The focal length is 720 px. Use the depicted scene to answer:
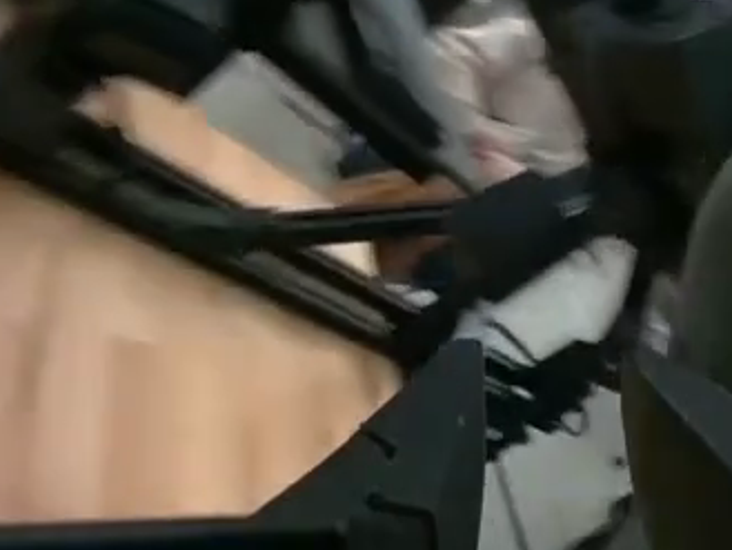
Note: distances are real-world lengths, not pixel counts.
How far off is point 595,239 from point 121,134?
361 mm

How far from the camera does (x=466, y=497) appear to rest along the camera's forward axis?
0.262 ft

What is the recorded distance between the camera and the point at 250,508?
1.444 feet

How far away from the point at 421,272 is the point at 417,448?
2.006 feet

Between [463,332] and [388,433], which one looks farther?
[463,332]

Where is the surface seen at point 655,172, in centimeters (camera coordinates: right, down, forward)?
(10.3, -3.7, 24.4)

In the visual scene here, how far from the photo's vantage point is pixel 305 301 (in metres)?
0.59

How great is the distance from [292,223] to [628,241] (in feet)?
1.02

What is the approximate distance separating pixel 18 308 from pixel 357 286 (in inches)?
11.56

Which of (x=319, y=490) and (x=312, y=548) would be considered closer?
(x=312, y=548)

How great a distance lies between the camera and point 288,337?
1.847ft

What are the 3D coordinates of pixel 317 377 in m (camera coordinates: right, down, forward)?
(-0.034, 0.077, 0.563)

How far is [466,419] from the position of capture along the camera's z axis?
7.9cm

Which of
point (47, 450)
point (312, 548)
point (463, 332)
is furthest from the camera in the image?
point (463, 332)

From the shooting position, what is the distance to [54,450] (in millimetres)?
373

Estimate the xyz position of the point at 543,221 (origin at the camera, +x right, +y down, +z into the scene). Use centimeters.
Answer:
(6.2, -1.9, 24.6)

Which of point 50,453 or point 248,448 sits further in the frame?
point 248,448

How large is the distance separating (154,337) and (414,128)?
18.54 inches

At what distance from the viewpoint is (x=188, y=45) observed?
0.40 m

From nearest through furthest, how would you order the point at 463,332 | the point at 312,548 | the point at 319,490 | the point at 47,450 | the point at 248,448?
the point at 312,548, the point at 319,490, the point at 47,450, the point at 248,448, the point at 463,332

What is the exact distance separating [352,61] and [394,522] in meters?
0.78

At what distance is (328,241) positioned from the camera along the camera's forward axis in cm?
54.0

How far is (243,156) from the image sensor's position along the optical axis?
25.57 inches
